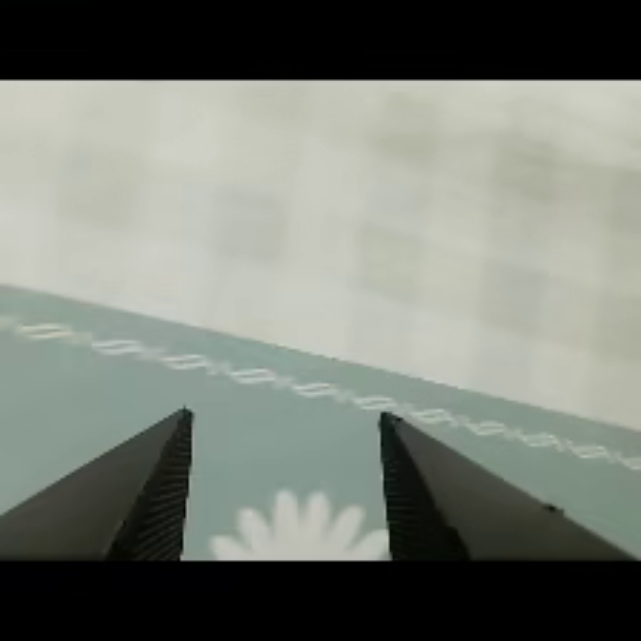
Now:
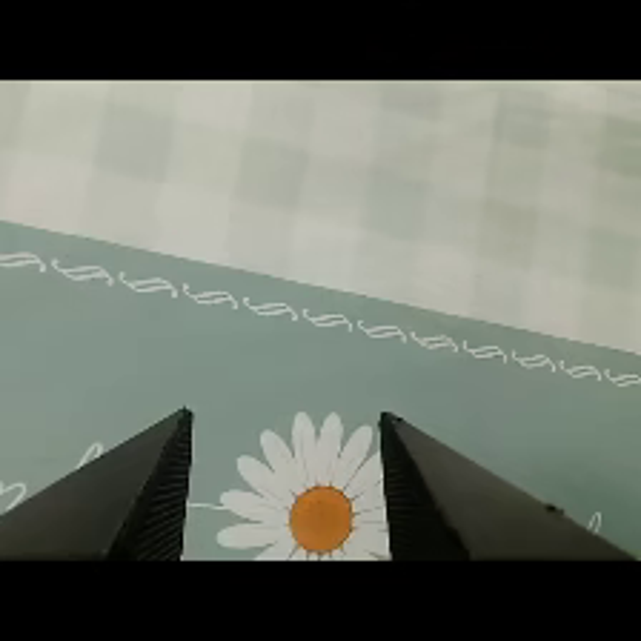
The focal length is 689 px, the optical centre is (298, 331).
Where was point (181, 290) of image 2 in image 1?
[151, 353]
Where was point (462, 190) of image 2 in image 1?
[468, 249]
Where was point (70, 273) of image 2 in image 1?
[30, 331]
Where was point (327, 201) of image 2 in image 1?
[319, 258]
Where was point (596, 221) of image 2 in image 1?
[614, 287]
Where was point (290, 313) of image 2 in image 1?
[273, 381]
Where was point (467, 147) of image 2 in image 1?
[476, 202]
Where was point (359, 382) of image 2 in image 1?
[344, 458]
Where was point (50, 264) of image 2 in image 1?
[7, 321]
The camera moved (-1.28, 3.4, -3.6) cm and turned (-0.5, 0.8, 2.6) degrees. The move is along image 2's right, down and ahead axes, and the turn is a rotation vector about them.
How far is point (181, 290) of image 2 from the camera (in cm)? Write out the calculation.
Same point in image 1: (151, 353)
Lens distortion: small
Without the rotation = (151, 353) rotated by (0.5, -0.8, -2.6) degrees = (142, 354)
Shift in y = 354 − 290 = 64 px
Pixels from centre = 354 − 331 = 23 px
Depth = (focal length × move down − pixels from centre × move ahead) ÷ shift = (689 × 3.4 − 23 × (-3.6)) ÷ 64 = (2342.6 − (-82.8)) ÷ 64 = 2425.4 ÷ 64 = 37.9 cm
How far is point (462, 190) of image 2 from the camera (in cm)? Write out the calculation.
Same point in image 1: (468, 249)
Lens distortion: small
Without the rotation = (468, 249) rotated by (0.5, -0.8, -2.6) degrees = (454, 236)
Shift in y = 236 − 190 = 46 px
Pixels from centre = 236 − 331 = -95 px
Depth = (focal length × move down − pixels from centre × move ahead) ÷ shift = (689 × 3.4 − (-95) × (-3.6)) ÷ 46 = (2342.6 − 342) ÷ 46 = 2000.6 ÷ 46 = 43.5 cm
